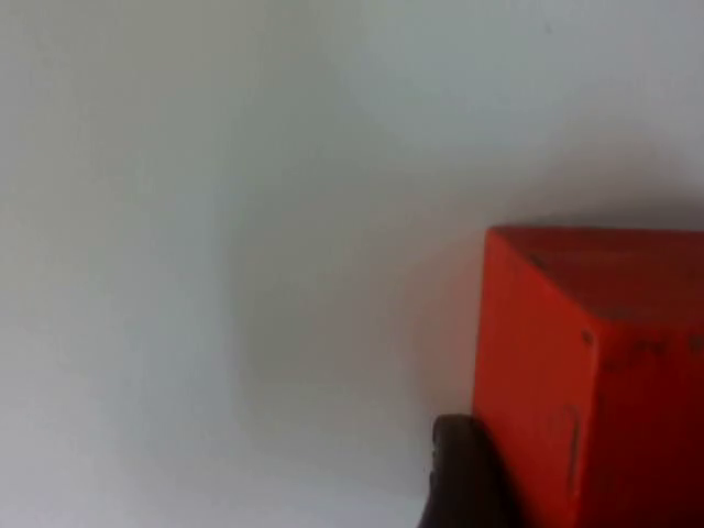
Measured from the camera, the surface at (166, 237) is 115 mm away.
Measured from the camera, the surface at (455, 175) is 118 mm away.
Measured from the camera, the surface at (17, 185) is 111 mm away.
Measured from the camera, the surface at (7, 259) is 114 mm away.
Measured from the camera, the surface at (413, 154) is 116 mm away.
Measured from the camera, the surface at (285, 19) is 109 mm away.
